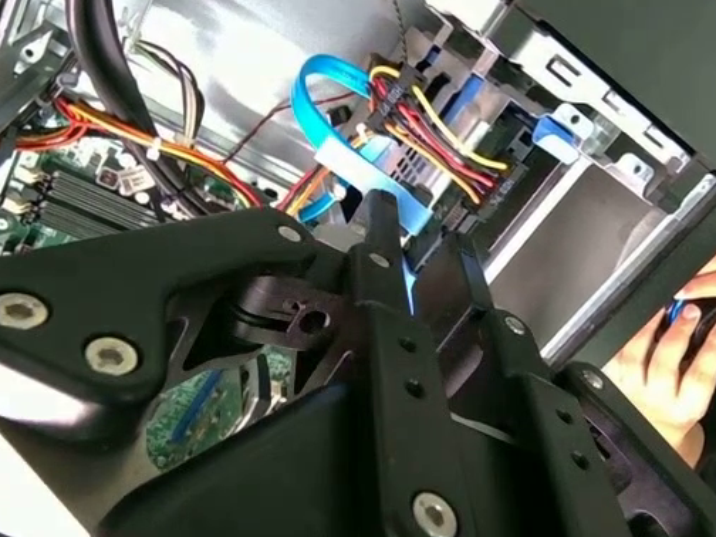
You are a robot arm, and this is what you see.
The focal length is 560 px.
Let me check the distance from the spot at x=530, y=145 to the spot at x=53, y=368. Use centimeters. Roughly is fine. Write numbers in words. eighteen centimetres
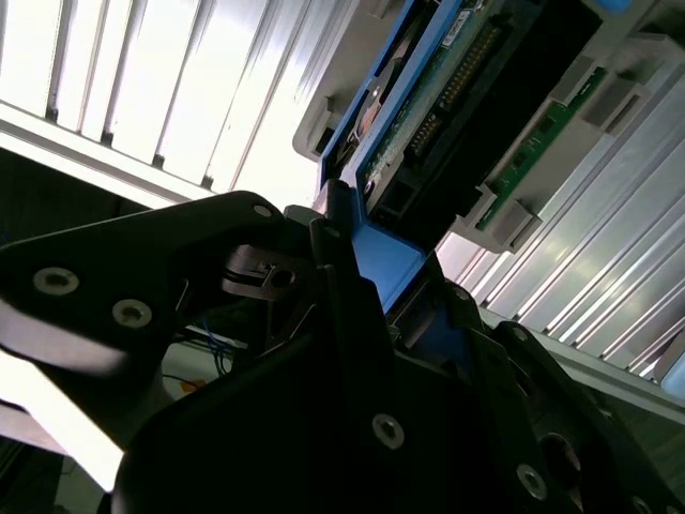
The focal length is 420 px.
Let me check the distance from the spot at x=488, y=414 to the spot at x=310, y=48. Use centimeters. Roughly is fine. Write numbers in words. twenty-eight centimetres
